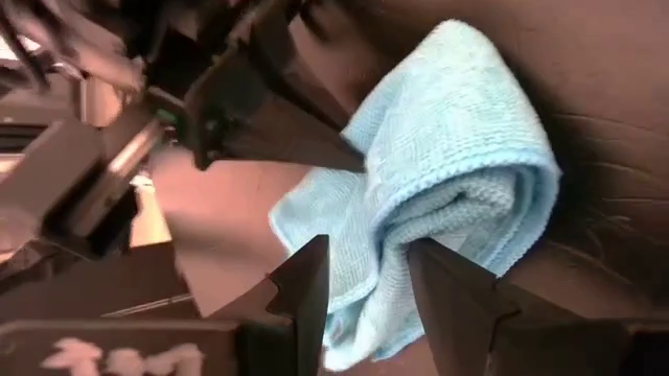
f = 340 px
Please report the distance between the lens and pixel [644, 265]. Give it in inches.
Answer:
About 3.9 in.
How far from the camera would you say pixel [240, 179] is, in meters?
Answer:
0.290 m, roughly.
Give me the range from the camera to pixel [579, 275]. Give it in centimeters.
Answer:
Roughly 11.2 cm.
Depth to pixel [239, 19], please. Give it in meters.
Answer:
It's about 0.141 m away.
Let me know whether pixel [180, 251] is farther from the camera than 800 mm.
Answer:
no
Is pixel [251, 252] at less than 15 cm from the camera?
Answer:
no
